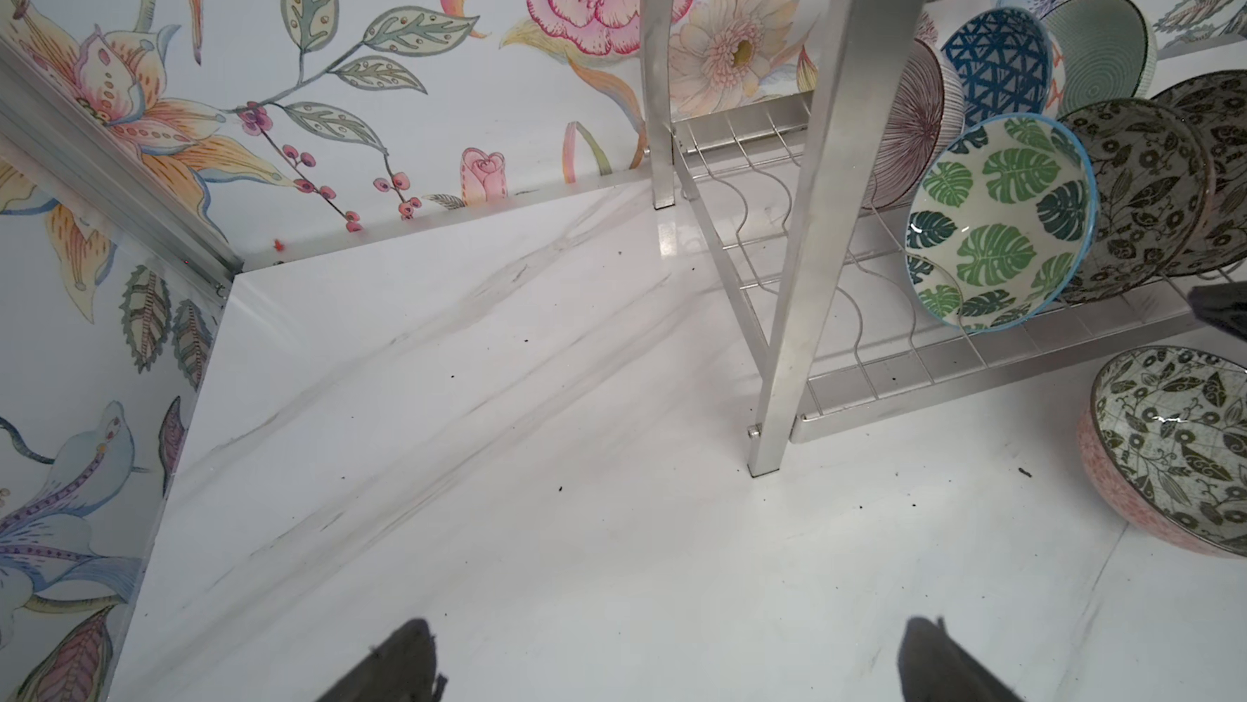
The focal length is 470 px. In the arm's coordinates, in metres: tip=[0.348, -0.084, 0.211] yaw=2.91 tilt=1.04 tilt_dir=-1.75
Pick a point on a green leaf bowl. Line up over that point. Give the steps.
Green leaf bowl: pixel (1001, 223)
Spot straight below the gripper: (690, 685)
Gap right in the image ≈ 0.228 m
Gap up in the image ≈ 0.256 m
Image right, in the arm's axes = (cos(yaw), sin(yaw)) = (cos(2.91), sin(2.91)) = (-0.973, 0.230)
Image up, in the arm's axes = (-sin(yaw), cos(yaw)) = (-0.230, -0.973)
Move = gap right × image right + gap up × image up = 0.228 × (-0.973, 0.230) + 0.256 × (-0.230, -0.973) = (-0.281, -0.197) m
Goal = tip + move = (0.348, -0.084) + (-0.281, -0.197) = (0.067, -0.281) m
Length of the move = √((-0.281)² + (-0.197)²) = 0.343 m
Lined up already (within 0.02 m)? 0.343 ≥ 0.02, so no
